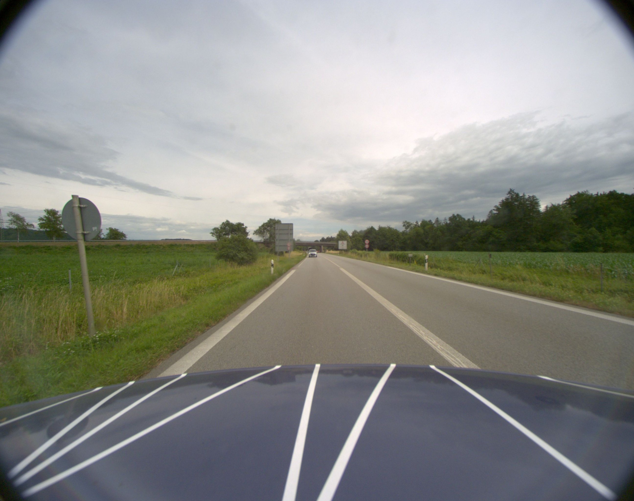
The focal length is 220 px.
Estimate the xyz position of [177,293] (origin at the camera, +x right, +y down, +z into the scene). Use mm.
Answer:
(-6224, 1781, 9844)

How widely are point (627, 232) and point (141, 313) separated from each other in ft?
434

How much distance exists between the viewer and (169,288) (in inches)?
426

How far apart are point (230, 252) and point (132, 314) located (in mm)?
19969

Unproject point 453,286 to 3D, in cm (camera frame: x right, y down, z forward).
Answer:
(558, 136, 918)

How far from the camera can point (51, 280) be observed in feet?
47.2

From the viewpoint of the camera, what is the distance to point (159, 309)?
7957 millimetres

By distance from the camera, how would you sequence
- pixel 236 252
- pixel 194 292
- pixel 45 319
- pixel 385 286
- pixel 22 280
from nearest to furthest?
pixel 45 319 → pixel 385 286 → pixel 194 292 → pixel 22 280 → pixel 236 252

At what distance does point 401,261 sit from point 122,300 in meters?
26.6

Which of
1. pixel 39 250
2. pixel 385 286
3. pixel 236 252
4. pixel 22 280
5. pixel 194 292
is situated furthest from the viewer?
pixel 39 250

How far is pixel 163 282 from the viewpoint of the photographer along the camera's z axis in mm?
12051

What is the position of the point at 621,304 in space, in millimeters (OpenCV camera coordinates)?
(10151, 1735, 7441)

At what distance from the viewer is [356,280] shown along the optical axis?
37.8 feet

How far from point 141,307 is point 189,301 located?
6.02ft

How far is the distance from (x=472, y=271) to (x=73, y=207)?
786 inches

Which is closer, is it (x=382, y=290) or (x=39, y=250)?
(x=382, y=290)

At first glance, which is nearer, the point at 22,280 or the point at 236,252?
the point at 22,280

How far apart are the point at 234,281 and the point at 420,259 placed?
19.6 m

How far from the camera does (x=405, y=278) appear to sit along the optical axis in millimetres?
12090

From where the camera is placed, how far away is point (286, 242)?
125 feet

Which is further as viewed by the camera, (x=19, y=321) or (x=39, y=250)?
(x=39, y=250)

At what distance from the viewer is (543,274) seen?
13.9 metres

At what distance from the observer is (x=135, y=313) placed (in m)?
6.95
